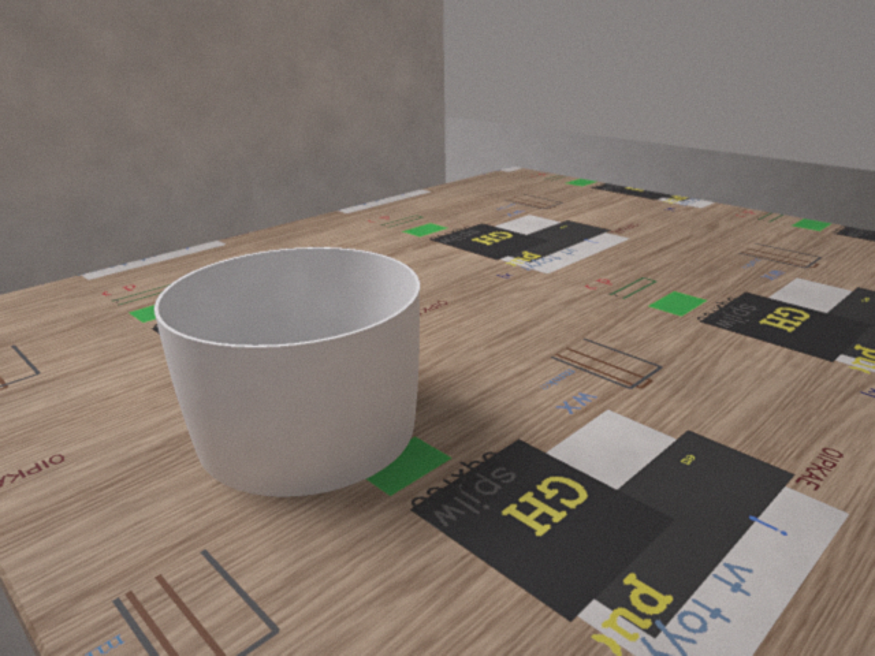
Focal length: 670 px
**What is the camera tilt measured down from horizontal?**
25 degrees.

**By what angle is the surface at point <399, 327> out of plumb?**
1 degree.

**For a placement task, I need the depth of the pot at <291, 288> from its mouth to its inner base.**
79 millimetres.

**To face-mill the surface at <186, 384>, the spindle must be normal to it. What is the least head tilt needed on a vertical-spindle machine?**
87 degrees.

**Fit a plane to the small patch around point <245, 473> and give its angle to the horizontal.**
83 degrees.

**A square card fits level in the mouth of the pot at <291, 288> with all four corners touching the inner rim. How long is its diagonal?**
128 millimetres.

